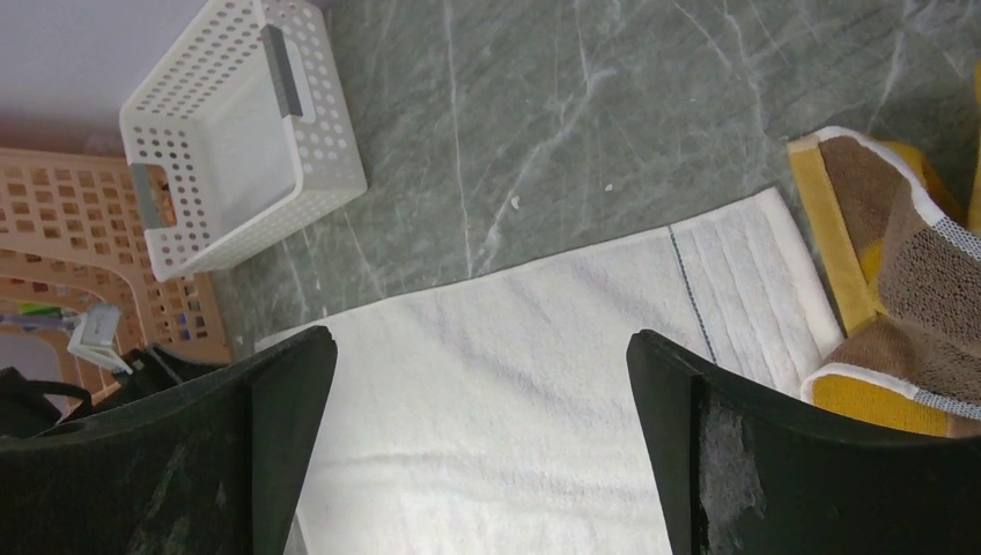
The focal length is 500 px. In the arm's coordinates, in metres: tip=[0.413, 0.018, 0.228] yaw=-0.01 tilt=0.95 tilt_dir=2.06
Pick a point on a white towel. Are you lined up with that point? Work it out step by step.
White towel: at (478, 457)
Going straight down, the gripper lands at: (676, 283)
Offset right in the image: about -0.162 m
Offset up in the image: about -0.159 m
Image right, in the arm's axes = (cos(yaw), sin(yaw)) = (cos(-0.01), sin(-0.01)) = (1.000, -0.010)
Image up, in the arm's axes = (-sin(yaw), cos(yaw)) = (0.010, 1.000)
Move = offset right * image right + offset up * image up = -0.162 * (1.000, -0.010) + (-0.159) * (0.010, 1.000) = (-0.164, -0.157) m
Target = tip + move = (0.413, 0.018) + (-0.164, -0.157) = (0.249, -0.139) m
Length of the move = sqrt((-0.164)^2 + (-0.157)^2) = 0.227 m
Lined up (within 0.02 m)? 0.227 >= 0.02, so no
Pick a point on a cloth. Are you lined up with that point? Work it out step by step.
Cloth: at (897, 380)
Going straight down, the gripper lands at: (676, 283)
Offset right in the image: about 0.115 m
Offset up in the image: about -0.041 m
Image right, in the arm's axes = (cos(yaw), sin(yaw)) = (cos(-0.01), sin(-0.01)) = (1.000, -0.010)
Image up, in the arm's axes = (-sin(yaw), cos(yaw)) = (0.010, 1.000)
Move = offset right * image right + offset up * image up = 0.115 * (1.000, -0.010) + (-0.041) * (0.010, 1.000) = (0.115, -0.042) m
Target = tip + move = (0.413, 0.018) + (0.115, -0.042) = (0.528, -0.024) m
Length of the move = sqrt(0.115^2 + (-0.042)^2) = 0.122 m
Lined up (within 0.02 m)? 0.122 >= 0.02, so no
